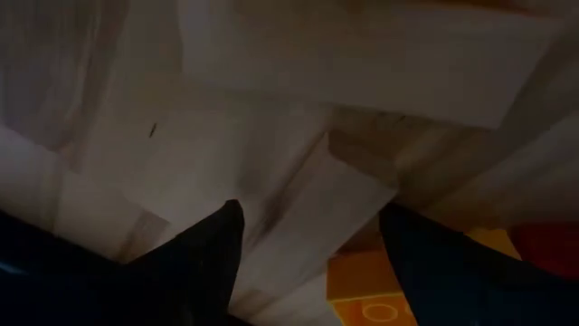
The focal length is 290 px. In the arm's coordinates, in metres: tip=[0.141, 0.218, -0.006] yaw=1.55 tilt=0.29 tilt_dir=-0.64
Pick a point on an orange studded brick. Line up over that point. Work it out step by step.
Orange studded brick: at (371, 290)
Going straight down, the gripper lands at: (318, 216)
Gap right in the image ≈ 0.021 m
Gap up in the image ≈ -0.020 m
Image right, in the arm's axes = (cos(yaw), sin(yaw)) = (cos(1.55), sin(1.55)) = (0.021, 1.000)
Image up, in the arm's axes = (-sin(yaw), cos(yaw)) = (-1.000, 0.021)
Move = gap right × image right + gap up × image up = 0.021 × (0.021, 1.000) + (-0.020) × (-1.000, 0.021) = (0.020, 0.021) m
Target = tip + move = (0.141, 0.218) + (0.020, 0.021) = (0.161, 0.239) m
Distance to move = √(0.020² + 0.021²) = 0.029 m
Lined up before moving (within 0.02 m)? 0.029 ≥ 0.02, so no
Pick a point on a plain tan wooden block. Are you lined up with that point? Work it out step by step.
Plain tan wooden block: at (311, 217)
Going straight down, the gripper lands at: (318, 216)
Gap right in the image ≈ -0.003 m
Gap up in the image ≈ -0.001 m
Image right, in the arm's axes = (cos(yaw), sin(yaw)) = (cos(1.55), sin(1.55)) = (0.021, 1.000)
Image up, in the arm's axes = (-sin(yaw), cos(yaw)) = (-1.000, 0.021)
Move = gap right × image right + gap up × image up = -0.003 × (0.021, 1.000) + (-0.001) × (-1.000, 0.021) = (0.001, -0.003) m
Target = tip + move = (0.141, 0.218) + (0.001, -0.003) = (0.142, 0.215) m
Distance to move = √(0.001² + (-0.003)²) = 0.003 m
Lined up (within 0.02 m)? 0.003 < 0.02, so yes
